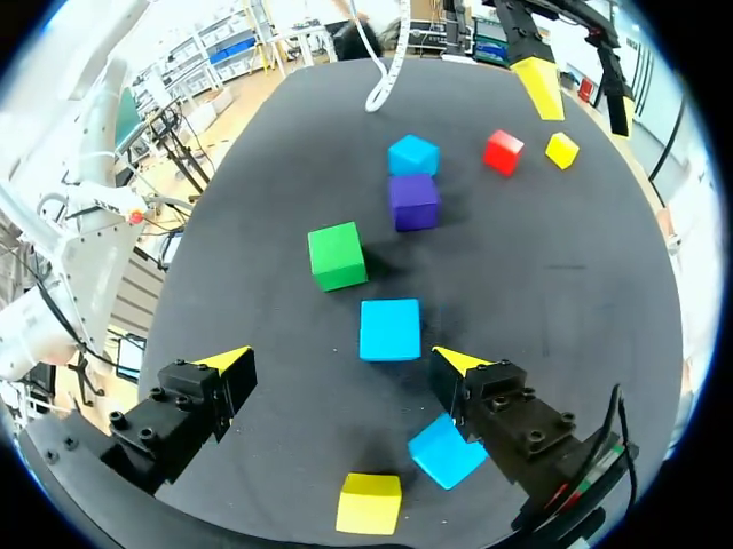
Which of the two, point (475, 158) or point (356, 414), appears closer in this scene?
point (356, 414)

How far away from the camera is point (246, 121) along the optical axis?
188.9cm

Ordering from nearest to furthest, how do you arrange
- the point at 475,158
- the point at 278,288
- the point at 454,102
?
the point at 278,288
the point at 475,158
the point at 454,102

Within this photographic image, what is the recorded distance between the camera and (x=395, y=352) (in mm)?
110

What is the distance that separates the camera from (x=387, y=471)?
0.103m

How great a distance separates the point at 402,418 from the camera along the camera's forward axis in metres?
0.118

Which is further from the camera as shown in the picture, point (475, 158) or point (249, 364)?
point (475, 158)

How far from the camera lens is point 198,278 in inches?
7.24

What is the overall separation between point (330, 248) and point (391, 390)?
92 millimetres

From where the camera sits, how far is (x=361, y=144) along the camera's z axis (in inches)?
8.97

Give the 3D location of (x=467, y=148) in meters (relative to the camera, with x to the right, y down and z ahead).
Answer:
(0.121, -0.122, 0.208)

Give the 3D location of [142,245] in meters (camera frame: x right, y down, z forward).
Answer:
(-1.472, -0.145, 1.242)

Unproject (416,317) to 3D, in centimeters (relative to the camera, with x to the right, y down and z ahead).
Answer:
(3.3, 2.6, 11.6)

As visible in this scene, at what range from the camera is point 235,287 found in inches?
6.84

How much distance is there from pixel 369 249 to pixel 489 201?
0.368ft

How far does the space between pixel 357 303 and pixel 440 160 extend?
0.156 m

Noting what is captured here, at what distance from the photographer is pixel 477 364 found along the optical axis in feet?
0.251

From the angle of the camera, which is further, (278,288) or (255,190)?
(255,190)

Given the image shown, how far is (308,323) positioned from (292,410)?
0.193ft

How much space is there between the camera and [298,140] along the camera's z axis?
250 mm

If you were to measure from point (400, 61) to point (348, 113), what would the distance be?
11.6 centimetres

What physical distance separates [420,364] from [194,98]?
16.104ft

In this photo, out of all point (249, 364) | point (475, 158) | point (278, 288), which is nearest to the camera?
point (249, 364)
